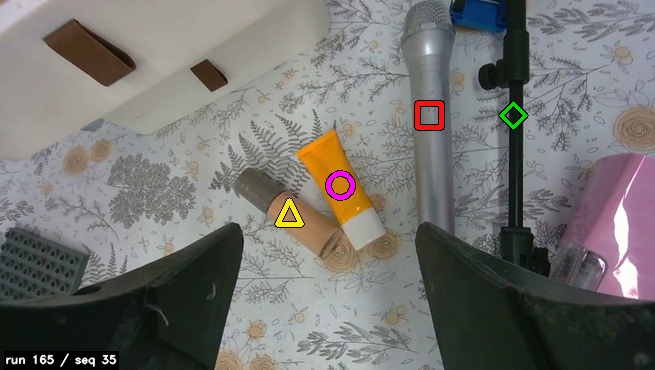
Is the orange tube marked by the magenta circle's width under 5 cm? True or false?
True.

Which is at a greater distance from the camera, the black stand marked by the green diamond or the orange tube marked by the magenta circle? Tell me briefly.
The orange tube is further.

